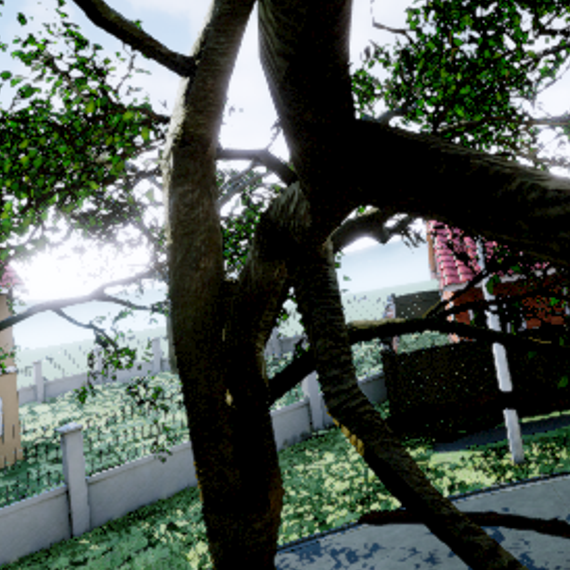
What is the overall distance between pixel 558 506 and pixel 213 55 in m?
12.4

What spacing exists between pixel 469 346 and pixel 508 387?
3517 millimetres

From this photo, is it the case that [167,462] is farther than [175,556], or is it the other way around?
[167,462]

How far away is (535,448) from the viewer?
16720 millimetres

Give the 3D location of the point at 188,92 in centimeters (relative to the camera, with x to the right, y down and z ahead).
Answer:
(-71, -148, 511)

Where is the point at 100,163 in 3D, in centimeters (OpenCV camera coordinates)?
(-193, -140, 771)

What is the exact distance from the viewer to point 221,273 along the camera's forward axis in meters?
5.21

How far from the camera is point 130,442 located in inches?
1066

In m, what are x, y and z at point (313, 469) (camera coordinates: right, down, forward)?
(1.02, 4.80, 19.90)

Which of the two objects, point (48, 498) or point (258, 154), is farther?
point (48, 498)

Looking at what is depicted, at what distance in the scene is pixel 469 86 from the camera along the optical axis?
23.7 ft

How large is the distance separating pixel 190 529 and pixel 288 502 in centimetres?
223

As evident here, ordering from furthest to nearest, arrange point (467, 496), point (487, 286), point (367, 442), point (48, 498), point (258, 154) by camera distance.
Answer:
point (48, 498) → point (467, 496) → point (258, 154) → point (487, 286) → point (367, 442)

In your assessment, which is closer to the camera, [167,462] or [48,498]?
[48,498]

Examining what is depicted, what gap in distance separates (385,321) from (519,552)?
9.77 meters

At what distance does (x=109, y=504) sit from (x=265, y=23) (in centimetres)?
1994

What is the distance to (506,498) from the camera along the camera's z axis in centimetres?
1484

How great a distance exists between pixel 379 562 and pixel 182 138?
1076 cm

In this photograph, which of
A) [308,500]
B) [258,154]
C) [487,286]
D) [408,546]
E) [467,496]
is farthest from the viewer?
[308,500]

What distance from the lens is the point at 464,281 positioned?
2441 cm

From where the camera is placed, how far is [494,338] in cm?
428

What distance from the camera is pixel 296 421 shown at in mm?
23088

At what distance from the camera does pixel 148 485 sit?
20333mm
